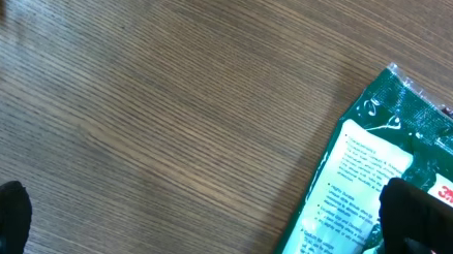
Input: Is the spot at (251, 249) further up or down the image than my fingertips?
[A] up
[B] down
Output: [B] down
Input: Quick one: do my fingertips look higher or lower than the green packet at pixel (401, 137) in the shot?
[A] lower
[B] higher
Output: [A] lower
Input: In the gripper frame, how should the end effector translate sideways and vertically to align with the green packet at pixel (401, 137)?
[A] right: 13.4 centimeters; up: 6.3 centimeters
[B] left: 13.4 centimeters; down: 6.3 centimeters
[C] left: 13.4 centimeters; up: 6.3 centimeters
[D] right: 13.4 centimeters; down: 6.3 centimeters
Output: [D] right: 13.4 centimeters; down: 6.3 centimeters
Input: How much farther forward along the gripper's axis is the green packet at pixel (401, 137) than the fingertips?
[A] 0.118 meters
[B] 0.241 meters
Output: [A] 0.118 meters
